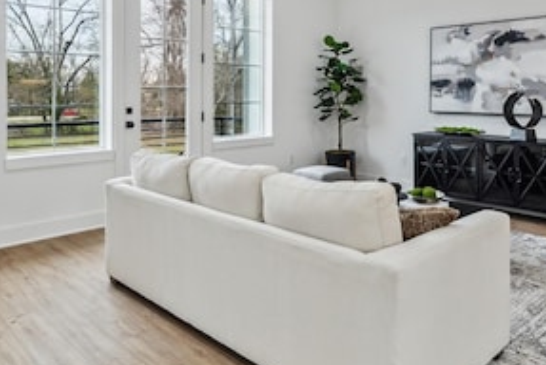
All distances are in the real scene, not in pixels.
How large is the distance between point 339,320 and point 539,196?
329 centimetres

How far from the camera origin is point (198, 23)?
16.3 ft

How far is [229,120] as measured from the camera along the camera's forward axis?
18.3 ft

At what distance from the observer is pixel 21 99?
4.07 m

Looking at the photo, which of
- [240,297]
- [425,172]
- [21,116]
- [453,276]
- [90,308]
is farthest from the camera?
[425,172]

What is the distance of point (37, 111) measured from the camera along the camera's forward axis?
4.17m

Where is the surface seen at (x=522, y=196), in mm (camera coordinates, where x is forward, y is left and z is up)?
(4502, -2204, -104)

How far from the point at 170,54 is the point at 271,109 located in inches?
56.0

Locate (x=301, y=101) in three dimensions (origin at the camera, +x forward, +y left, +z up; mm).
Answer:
(6101, -352, 1001)

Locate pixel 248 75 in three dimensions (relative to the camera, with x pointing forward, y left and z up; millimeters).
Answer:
(5696, 274, 1238)

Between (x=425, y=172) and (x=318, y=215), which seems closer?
(x=318, y=215)

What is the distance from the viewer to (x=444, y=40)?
518 cm

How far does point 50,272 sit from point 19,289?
0.92 feet

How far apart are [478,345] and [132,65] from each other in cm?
357

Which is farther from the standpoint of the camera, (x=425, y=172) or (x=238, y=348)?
(x=425, y=172)

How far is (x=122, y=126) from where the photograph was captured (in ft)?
14.9

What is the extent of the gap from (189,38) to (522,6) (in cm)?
324

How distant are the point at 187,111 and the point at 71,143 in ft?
3.73

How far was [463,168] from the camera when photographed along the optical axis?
4805 millimetres

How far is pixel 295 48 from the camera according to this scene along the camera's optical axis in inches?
233

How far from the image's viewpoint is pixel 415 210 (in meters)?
2.08

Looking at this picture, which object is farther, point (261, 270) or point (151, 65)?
point (151, 65)

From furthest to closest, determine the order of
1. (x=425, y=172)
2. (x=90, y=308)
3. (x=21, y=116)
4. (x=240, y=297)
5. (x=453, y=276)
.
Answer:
1. (x=425, y=172)
2. (x=21, y=116)
3. (x=90, y=308)
4. (x=240, y=297)
5. (x=453, y=276)
